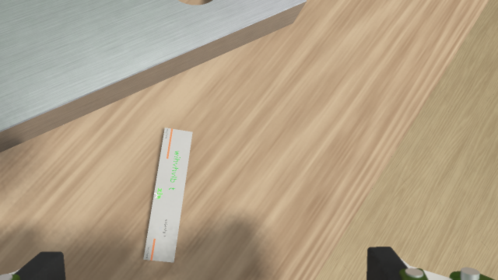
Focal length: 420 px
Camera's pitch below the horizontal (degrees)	72
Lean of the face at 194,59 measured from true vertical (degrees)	0
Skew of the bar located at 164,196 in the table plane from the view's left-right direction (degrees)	84
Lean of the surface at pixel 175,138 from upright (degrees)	90
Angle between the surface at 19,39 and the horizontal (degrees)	0
